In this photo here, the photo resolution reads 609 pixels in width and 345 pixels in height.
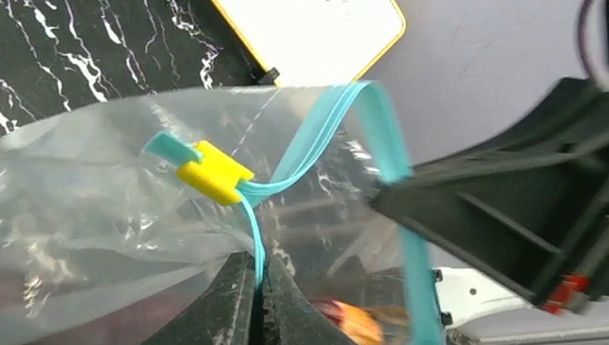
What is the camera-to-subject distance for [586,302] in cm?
23.3

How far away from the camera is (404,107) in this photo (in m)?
0.822

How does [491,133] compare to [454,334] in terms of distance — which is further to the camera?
[454,334]

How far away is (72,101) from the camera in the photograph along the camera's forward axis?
1.525 feet

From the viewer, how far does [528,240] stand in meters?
0.232

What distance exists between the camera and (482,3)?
0.726 meters

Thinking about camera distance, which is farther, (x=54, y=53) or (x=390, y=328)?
(x=54, y=53)

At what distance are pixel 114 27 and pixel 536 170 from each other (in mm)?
442

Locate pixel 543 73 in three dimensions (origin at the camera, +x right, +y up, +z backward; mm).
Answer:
(310, 129, -722)

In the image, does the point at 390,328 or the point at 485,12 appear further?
the point at 485,12

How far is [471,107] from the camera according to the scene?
779mm

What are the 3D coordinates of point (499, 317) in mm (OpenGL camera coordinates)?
(317, -237, -884)

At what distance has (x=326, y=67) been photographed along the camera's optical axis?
0.712m

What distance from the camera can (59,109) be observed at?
453mm

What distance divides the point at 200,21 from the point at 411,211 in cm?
49.0

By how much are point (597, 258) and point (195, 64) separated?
0.482 m

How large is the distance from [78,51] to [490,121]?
0.554m
